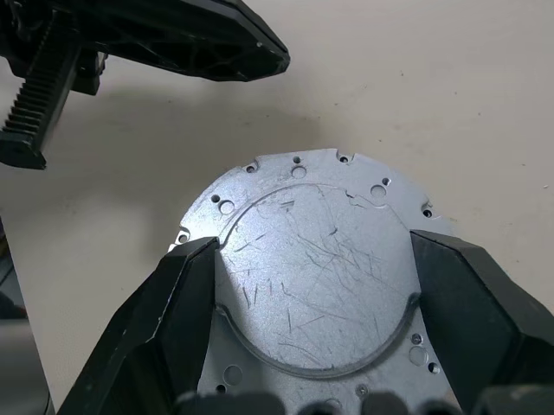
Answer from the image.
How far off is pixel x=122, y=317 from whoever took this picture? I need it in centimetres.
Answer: 6 centimetres
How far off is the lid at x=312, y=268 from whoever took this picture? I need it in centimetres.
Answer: 10 centimetres
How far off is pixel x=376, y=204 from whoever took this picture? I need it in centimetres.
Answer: 10 centimetres
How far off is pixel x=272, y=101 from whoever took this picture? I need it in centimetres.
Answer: 16 centimetres
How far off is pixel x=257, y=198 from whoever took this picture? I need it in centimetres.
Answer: 11 centimetres
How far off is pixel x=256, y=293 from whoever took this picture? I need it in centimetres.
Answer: 9 centimetres
